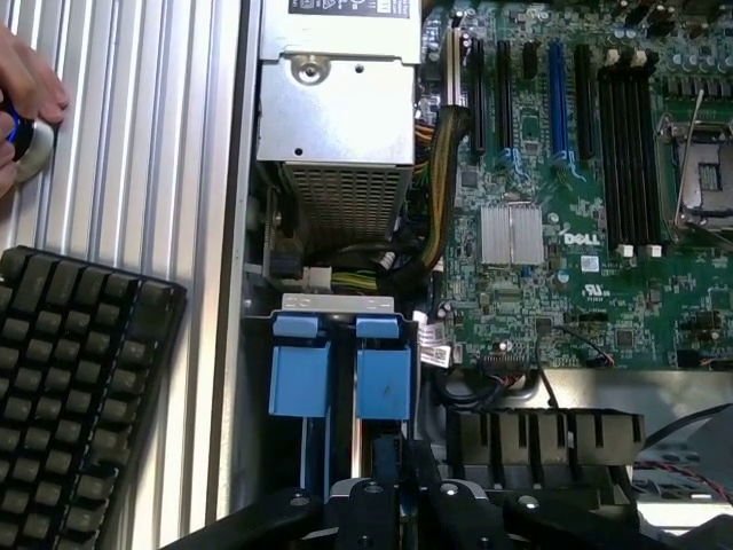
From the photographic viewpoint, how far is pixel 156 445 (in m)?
0.319

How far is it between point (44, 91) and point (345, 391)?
0.331 m

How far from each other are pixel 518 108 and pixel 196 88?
25.4 cm

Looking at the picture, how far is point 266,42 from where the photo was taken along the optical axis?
0.592ft

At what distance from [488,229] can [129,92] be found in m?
0.301

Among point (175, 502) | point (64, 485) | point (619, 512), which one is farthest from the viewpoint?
point (175, 502)

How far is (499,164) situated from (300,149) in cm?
20.1

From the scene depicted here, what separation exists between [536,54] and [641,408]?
275mm

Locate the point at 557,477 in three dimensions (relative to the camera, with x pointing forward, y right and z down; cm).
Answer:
(22.8, 9.8, 10.1)

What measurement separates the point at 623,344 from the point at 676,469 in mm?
85

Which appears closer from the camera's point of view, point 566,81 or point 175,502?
point 175,502

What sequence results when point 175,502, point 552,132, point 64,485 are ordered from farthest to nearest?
point 552,132 → point 175,502 → point 64,485

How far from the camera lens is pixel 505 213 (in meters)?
0.319

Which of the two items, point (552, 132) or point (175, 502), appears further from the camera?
point (552, 132)

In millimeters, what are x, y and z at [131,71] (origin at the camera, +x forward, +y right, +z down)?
(361, -190, -169)

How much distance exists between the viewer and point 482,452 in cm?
23.0

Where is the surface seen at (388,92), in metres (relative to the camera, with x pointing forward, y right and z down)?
(0.181, 0.009, -0.076)

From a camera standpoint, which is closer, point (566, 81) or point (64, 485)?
point (64, 485)

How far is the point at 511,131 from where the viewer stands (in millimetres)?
330

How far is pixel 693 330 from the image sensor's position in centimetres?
31.5

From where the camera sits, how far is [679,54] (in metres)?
0.347

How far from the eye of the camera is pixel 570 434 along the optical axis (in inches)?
9.19

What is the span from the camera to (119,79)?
14.15 inches
